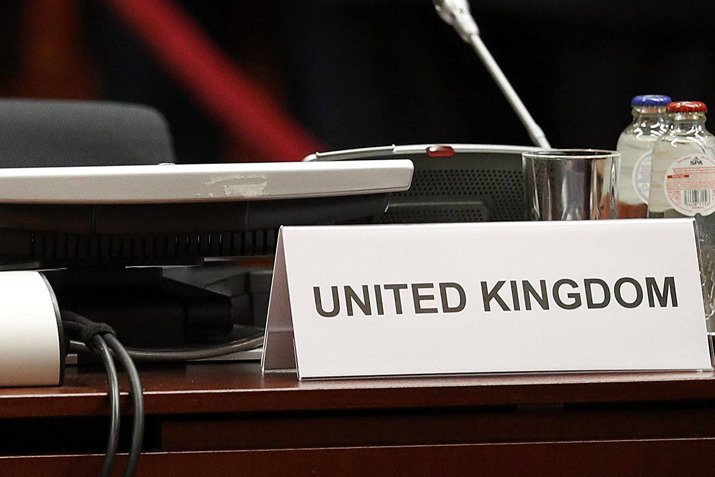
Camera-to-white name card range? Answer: about 1.39 m
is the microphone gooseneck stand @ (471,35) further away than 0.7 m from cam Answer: yes
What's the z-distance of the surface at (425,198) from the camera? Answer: about 1.62 m
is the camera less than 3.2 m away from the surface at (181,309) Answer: yes
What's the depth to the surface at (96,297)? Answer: about 1.47 m
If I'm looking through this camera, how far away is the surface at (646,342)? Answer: about 1.38 m
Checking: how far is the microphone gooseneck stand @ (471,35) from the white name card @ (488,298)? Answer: about 0.39 m
